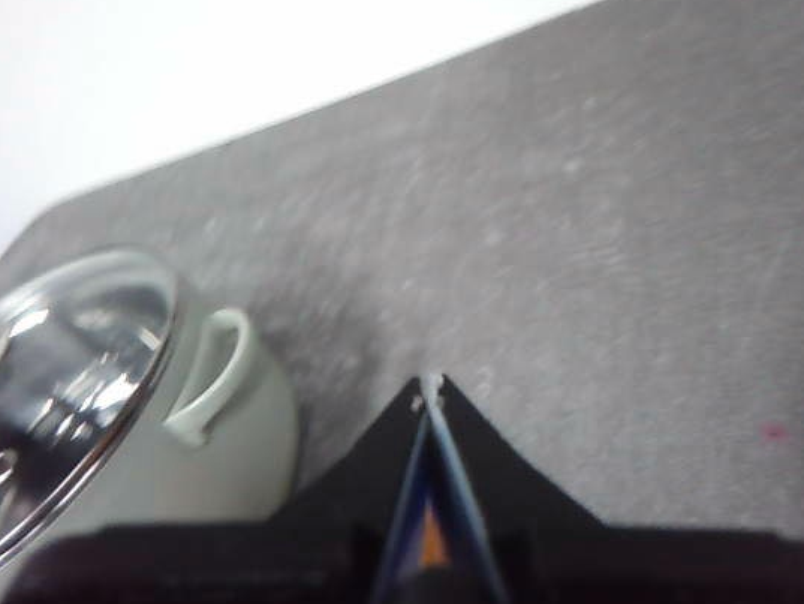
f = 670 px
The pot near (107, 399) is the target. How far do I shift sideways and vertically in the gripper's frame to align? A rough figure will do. In the gripper frame, pointing the fingers straight at the pot near (107, 399) calls for a shift of 20 cm left and 16 cm down.
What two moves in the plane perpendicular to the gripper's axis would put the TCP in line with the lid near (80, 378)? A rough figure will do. The gripper should go 22 cm left and 15 cm down.
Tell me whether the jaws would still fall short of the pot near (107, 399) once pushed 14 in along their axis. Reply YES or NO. NO
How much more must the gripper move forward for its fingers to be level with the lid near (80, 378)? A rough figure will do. Around 26 cm forward.
